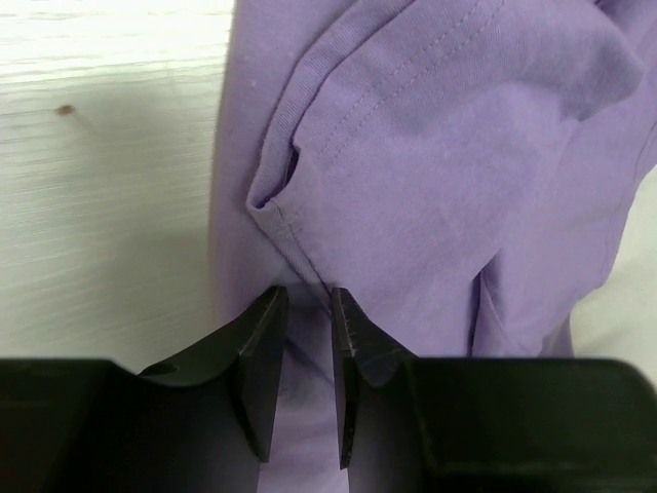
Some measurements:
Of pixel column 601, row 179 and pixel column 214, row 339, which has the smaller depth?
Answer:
pixel column 214, row 339
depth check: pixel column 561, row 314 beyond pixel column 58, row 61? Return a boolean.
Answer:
True
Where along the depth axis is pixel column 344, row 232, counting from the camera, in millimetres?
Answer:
151
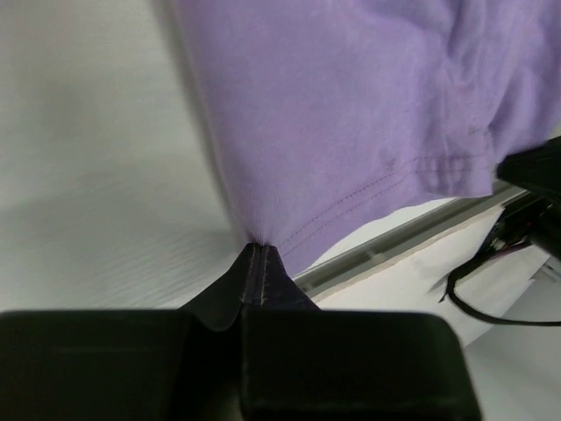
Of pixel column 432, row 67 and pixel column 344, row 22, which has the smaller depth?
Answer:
pixel column 344, row 22
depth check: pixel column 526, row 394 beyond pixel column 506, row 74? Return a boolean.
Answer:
True
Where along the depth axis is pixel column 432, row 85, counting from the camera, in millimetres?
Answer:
166
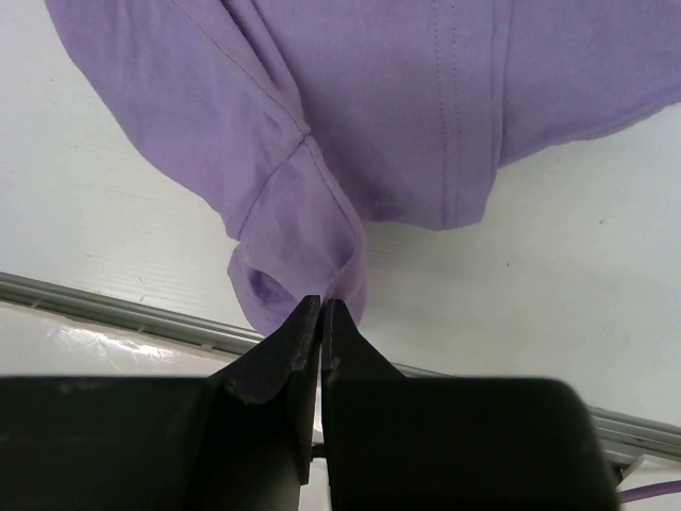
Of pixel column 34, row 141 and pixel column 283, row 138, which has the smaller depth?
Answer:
pixel column 283, row 138
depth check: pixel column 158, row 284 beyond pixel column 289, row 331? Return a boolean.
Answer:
True
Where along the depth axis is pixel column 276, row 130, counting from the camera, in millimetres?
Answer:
188
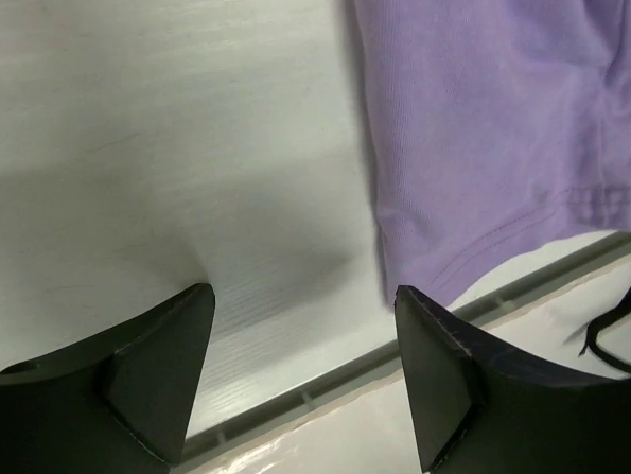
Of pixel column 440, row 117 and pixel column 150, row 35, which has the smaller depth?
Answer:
pixel column 150, row 35
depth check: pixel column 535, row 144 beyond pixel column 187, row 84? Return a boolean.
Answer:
True
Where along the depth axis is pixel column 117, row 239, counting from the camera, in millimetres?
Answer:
122
